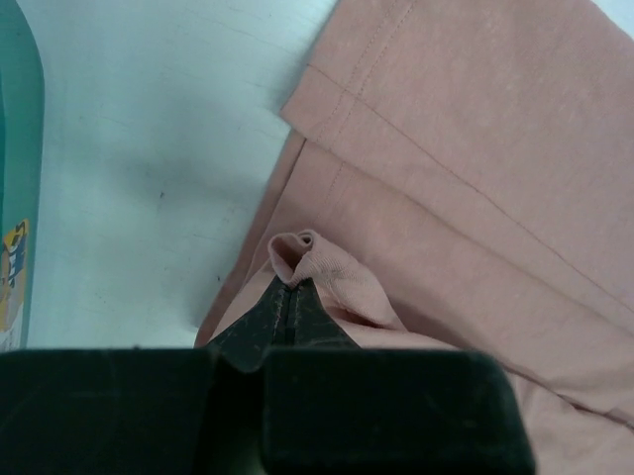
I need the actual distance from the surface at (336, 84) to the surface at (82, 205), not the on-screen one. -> 13 cm.
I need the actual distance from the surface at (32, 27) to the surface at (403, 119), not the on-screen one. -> 15 cm.
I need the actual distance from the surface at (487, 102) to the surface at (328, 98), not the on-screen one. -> 7 cm.
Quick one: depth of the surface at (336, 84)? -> 16 cm.
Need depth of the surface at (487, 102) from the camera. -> 17 cm.
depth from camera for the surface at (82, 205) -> 18 cm.
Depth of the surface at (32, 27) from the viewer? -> 15 cm.
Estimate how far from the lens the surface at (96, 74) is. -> 16 cm.
